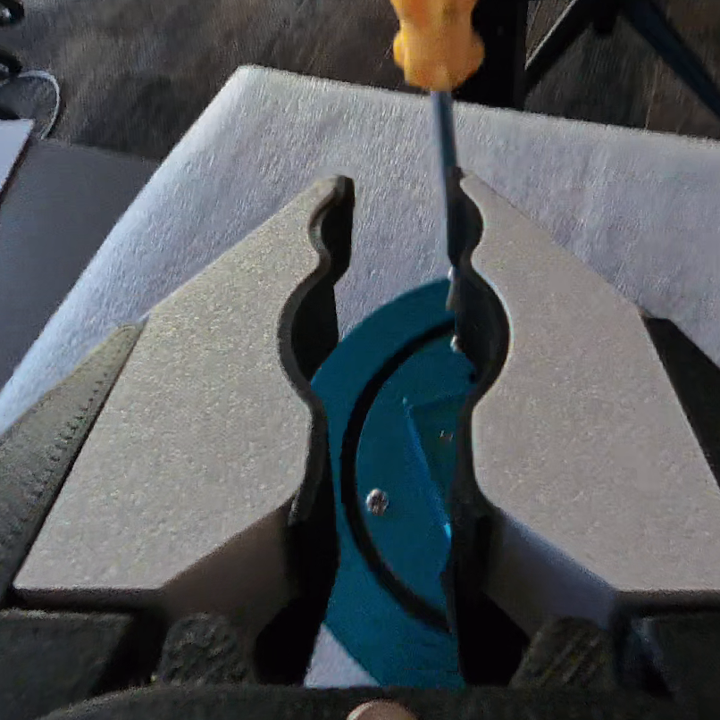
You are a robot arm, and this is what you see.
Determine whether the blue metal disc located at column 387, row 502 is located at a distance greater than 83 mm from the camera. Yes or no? yes
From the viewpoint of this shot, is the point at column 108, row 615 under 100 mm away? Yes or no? yes
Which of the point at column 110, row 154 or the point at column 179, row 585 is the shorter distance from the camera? point at column 179, row 585
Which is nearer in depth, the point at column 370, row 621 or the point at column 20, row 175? point at column 370, row 621
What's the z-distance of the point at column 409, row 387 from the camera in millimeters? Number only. 206
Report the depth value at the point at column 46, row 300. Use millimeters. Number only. 282
